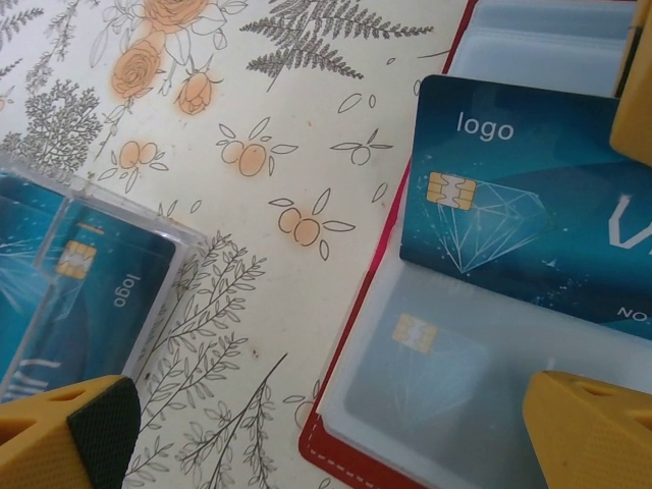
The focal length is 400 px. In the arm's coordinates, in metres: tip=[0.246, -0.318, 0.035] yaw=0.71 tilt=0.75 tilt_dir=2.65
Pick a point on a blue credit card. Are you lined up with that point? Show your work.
Blue credit card: pixel (520, 219)
Spot straight below the gripper: (353, 385)
Error right in the picture: about 0.046 m
Error up in the picture: about 0.038 m
Picture right, in the arm's axes = (cos(yaw), sin(yaw)) = (cos(0.71), sin(0.71)) = (0.758, 0.652)
Picture up, in the arm's axes = (-sin(yaw), cos(yaw)) = (-0.652, 0.758)
Move = error right * picture right + error up * picture up = 0.046 * (0.758, 0.652) + 0.038 * (-0.652, 0.758) = (0.010, 0.059) m
Goal = tip + move = (0.246, -0.318) + (0.010, 0.059) = (0.256, -0.259) m
Length of the move = sqrt(0.010^2 + 0.059^2) = 0.060 m
Lined up (within 0.02 m)? 0.060 >= 0.02, so no
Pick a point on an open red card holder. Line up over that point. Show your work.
Open red card holder: pixel (350, 464)
Spot straight below the gripper: (353, 385)
Error right in the picture: about -0.003 m
Error up in the picture: about -0.021 m
Picture right, in the arm's axes = (cos(yaw), sin(yaw)) = (cos(0.71), sin(0.71)) = (0.758, 0.652)
Picture up, in the arm's axes = (-sin(yaw), cos(yaw)) = (-0.652, 0.758)
Move = error right * picture right + error up * picture up = -0.003 * (0.758, 0.652) + (-0.021) * (-0.652, 0.758) = (0.011, -0.018) m
Goal = tip + move = (0.246, -0.318) + (0.011, -0.018) = (0.257, -0.336) m
Length of the move = sqrt(0.011^2 + (-0.018)^2) = 0.021 m
Lined up before the move (within 0.02 m)? 0.021 >= 0.02, so no
